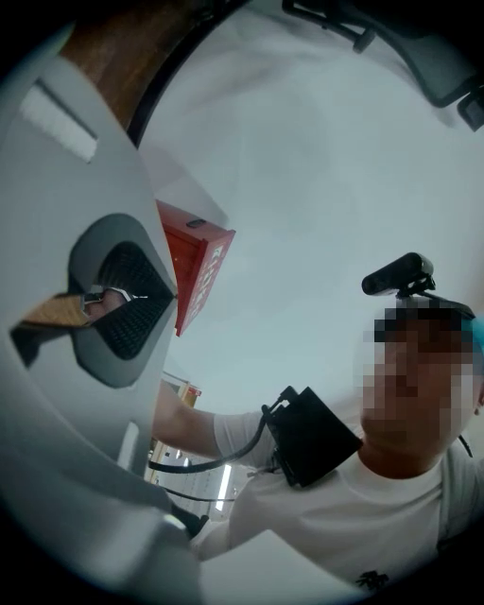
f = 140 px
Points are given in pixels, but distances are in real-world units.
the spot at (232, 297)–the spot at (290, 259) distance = 24.7 centimetres
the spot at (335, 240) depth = 37.5 centimetres
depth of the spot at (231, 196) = 36.3 centimetres
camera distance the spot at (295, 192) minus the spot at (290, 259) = -10.2 centimetres
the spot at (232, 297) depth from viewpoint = 53.0 centimetres
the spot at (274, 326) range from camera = 57.4 centimetres
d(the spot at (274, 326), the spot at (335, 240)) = 38.4 centimetres
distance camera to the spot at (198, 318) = 60.8 centimetres
